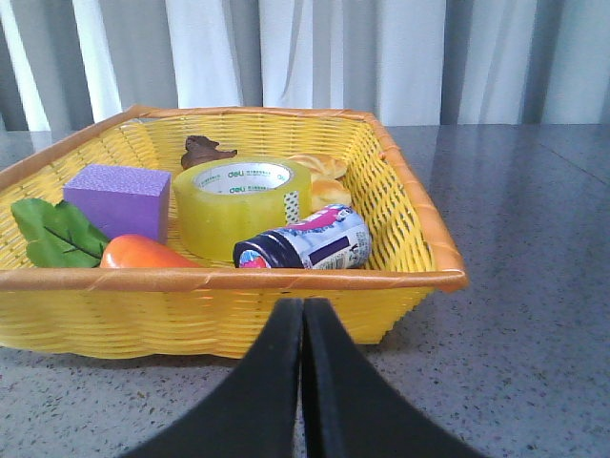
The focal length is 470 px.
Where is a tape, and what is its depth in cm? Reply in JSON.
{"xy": [232, 199], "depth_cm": 33.2}
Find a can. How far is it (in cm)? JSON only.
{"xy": [331, 239], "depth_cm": 30.1}
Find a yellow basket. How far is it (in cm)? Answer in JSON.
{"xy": [211, 309], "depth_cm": 22.6}
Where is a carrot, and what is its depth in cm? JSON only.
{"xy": [130, 250], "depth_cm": 28.2}
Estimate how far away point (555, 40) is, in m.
0.714
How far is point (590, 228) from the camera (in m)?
0.414
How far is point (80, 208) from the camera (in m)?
0.308
